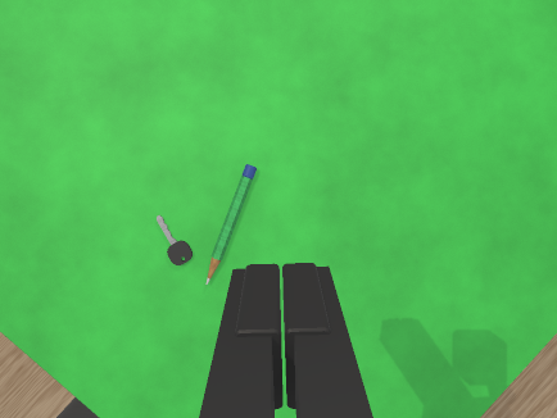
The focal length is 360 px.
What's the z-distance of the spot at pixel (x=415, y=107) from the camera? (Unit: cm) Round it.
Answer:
34 cm
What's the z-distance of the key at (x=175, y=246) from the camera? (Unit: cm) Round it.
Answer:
33 cm
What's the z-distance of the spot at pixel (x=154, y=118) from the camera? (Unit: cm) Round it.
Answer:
33 cm
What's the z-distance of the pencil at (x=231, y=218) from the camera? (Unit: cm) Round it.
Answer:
33 cm
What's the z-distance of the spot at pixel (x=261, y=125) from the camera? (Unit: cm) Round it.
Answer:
33 cm
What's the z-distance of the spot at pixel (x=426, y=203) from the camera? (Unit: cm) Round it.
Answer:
34 cm
